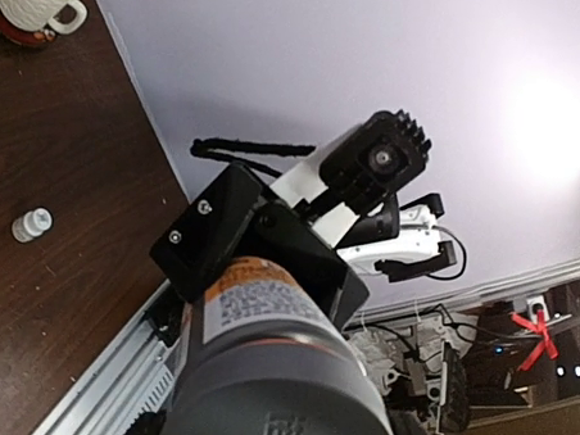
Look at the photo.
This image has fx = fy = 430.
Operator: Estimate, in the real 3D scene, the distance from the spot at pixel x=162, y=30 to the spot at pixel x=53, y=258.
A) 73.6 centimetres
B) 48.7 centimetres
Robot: B
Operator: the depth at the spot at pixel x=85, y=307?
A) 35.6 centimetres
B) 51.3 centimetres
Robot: B
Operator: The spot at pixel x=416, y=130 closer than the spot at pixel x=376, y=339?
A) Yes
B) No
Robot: A
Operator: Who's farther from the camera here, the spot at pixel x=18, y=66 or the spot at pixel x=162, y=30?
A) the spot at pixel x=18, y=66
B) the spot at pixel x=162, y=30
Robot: B
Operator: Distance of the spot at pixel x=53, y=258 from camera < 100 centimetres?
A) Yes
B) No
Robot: A
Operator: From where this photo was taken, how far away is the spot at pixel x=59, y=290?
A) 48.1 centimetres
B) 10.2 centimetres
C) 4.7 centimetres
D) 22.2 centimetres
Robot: A
